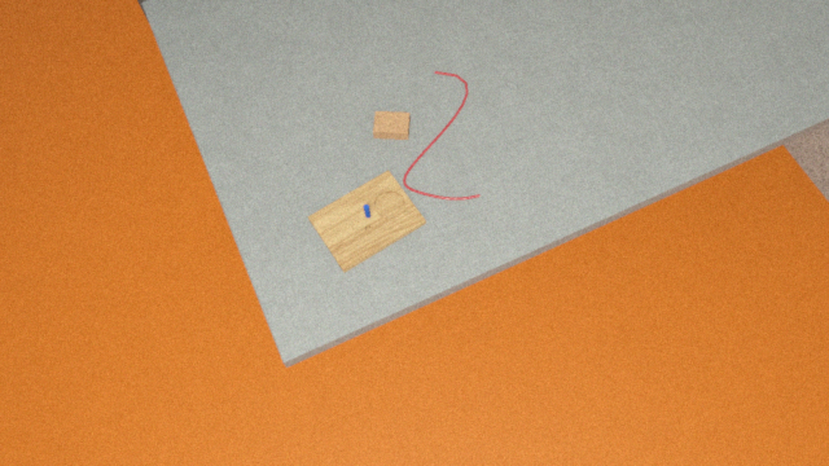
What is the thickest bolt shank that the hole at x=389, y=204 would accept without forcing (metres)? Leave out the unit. 0.047
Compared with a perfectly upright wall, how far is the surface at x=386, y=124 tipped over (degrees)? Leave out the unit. 89
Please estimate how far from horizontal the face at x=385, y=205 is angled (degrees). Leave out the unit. 0
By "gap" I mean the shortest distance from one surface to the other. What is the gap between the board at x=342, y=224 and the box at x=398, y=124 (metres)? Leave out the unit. 0.061
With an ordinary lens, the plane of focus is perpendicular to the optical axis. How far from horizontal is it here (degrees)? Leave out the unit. 26
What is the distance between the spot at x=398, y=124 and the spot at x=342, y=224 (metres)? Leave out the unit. 0.187
